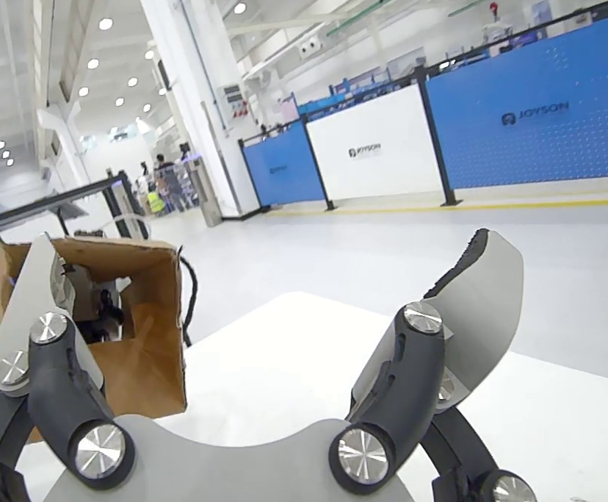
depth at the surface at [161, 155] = 5.1 m
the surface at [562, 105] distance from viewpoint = 2.4 m
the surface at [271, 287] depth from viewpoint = 2.5 m
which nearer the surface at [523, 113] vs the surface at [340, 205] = The surface at [523, 113]
